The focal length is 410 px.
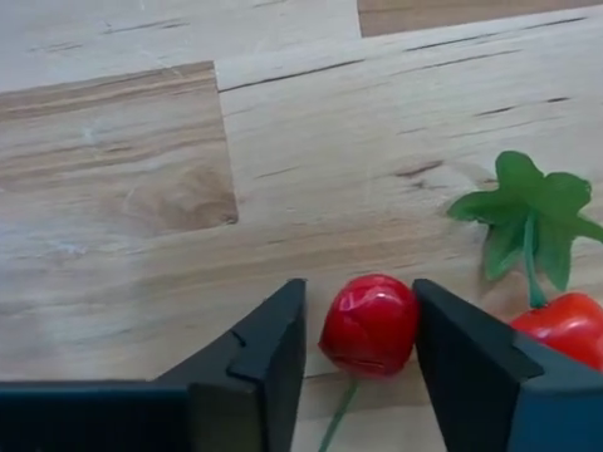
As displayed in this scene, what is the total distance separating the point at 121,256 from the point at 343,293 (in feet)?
0.20

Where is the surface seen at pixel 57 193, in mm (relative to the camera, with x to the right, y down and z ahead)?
(-65, -8, 112)

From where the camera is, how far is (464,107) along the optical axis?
4.18 inches

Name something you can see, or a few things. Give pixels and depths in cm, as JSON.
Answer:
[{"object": "red cherry", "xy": [367, 328], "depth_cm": 9.3}, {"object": "green leaf", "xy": [534, 214], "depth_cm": 10.5}]

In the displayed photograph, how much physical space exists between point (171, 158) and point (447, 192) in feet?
0.24

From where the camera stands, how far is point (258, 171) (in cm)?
11.0

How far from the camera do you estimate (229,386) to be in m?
0.06

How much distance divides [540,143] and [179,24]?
0.333 feet

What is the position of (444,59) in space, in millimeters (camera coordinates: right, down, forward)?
(38, -44, 106)

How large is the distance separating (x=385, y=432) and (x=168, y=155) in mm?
96

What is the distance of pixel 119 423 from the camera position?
3.6 centimetres

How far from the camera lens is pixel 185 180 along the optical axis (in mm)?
111

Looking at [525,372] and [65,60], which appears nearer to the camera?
[525,372]

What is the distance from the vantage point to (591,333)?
8.7 cm

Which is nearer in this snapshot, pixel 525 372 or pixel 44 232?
pixel 525 372

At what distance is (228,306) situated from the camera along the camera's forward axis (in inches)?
4.38

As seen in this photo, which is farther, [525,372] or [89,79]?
[89,79]

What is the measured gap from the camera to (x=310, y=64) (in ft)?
0.35
